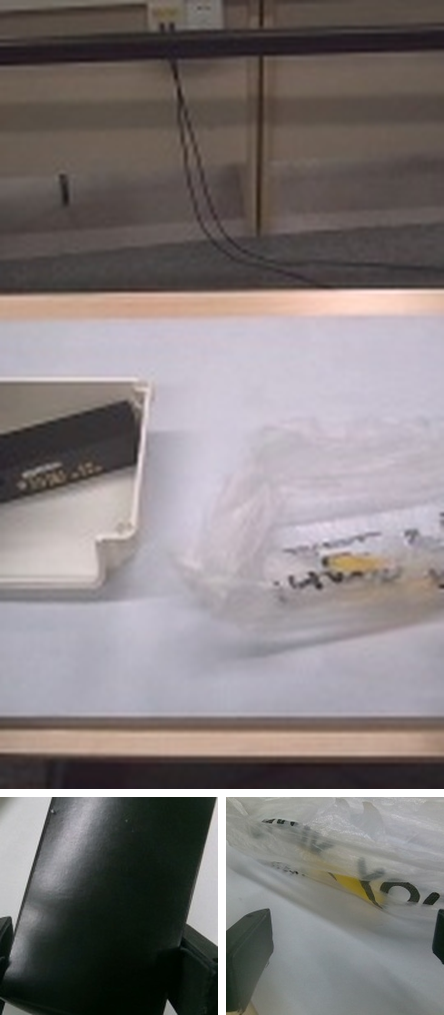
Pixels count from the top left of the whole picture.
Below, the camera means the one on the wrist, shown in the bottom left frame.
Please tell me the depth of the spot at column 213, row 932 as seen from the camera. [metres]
Close to 0.147 metres.
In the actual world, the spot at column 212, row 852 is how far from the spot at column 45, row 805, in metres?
It comes to 0.090 metres.
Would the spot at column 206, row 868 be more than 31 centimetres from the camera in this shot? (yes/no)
no
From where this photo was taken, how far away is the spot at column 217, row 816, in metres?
The depth is 0.153 metres.
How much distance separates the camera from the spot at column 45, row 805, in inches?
About 5.3 inches.
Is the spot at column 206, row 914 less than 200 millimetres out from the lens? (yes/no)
yes
